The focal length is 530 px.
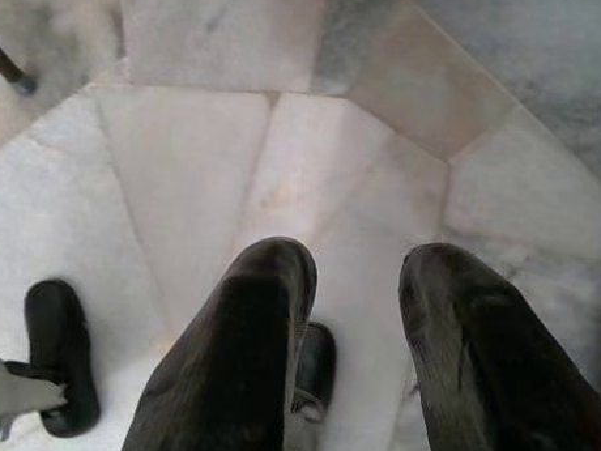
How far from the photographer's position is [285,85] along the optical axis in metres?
0.654

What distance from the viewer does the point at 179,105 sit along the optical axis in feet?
2.158

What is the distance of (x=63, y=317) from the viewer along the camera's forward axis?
25.23 inches

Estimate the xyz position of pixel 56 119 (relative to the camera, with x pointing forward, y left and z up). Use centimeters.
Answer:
(66.4, 30.4, 13.3)

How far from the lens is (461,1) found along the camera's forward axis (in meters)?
0.645

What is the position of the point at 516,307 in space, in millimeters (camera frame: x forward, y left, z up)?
(71, -30, -11)

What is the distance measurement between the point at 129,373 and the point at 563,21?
27.08 inches

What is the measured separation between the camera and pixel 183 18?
0.660 m

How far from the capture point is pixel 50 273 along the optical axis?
65.9cm

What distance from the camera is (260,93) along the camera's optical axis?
654mm

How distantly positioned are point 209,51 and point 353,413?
0.479 m

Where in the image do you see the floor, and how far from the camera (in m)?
[225, 169], 0.653 m

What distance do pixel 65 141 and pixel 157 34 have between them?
0.176m

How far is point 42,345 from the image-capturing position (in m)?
0.632

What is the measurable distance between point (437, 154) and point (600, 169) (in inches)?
7.84
